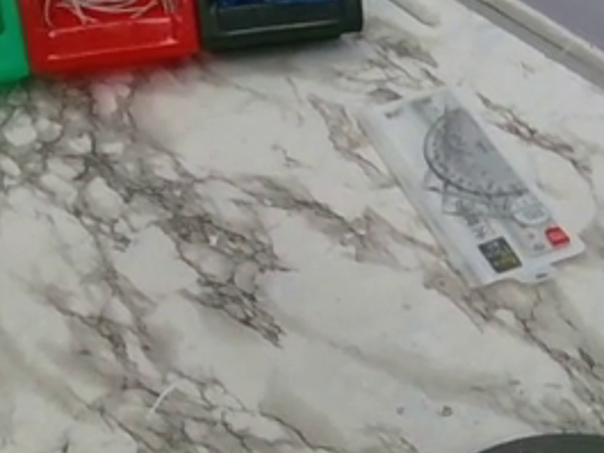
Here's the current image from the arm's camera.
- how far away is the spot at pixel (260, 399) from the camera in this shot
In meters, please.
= 0.499
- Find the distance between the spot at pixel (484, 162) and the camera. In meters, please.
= 0.625
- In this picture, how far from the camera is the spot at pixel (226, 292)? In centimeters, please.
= 55.1
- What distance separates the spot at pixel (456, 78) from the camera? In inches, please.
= 27.1
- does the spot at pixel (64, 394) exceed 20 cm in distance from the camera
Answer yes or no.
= yes
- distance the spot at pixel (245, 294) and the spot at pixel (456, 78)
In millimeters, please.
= 253
